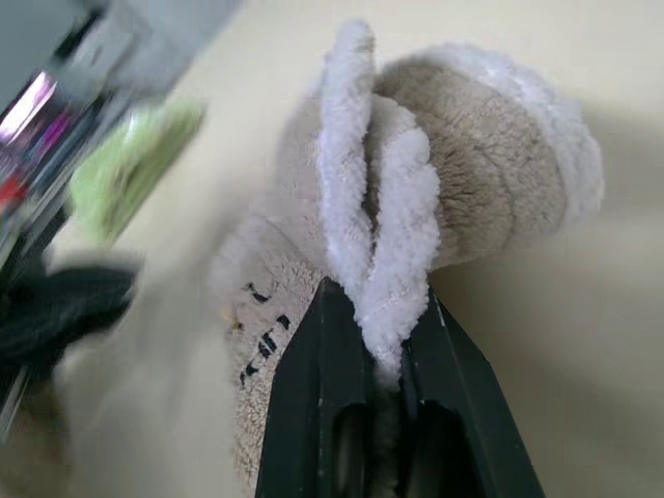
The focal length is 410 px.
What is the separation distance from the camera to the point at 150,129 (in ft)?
1.345

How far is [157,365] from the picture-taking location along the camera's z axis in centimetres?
23.6

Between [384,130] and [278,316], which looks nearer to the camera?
[384,130]

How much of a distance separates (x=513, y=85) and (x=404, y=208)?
4.3 cm

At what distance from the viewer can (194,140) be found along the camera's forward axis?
0.409 m

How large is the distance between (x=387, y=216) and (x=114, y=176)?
0.400 m

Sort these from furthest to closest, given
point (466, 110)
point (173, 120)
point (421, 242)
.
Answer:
point (173, 120)
point (466, 110)
point (421, 242)

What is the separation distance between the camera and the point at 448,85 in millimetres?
91

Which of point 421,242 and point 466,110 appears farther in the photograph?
point 466,110

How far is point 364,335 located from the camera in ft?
0.211

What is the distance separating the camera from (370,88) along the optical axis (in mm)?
72

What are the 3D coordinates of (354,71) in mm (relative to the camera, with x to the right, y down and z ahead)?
(5, -31, 71)

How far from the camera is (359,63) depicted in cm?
7.3

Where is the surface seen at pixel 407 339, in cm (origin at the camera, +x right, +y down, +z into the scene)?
(1.3, 1.4, 6.4)

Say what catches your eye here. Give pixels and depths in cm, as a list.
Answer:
- corded edging [377, 239]: 6.7 cm

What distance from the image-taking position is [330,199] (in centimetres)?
6.9

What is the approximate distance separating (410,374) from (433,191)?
0.092 feet
